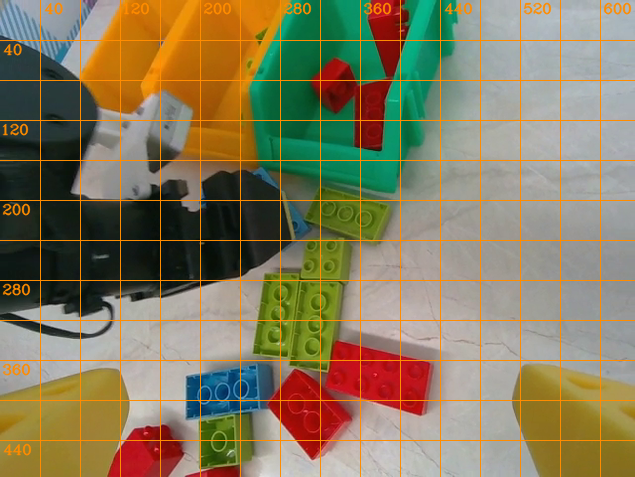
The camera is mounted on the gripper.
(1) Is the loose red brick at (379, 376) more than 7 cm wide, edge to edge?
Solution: No
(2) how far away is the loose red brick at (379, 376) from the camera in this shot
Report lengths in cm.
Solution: 24.7 cm
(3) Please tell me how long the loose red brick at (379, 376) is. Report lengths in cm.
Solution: 6.5 cm
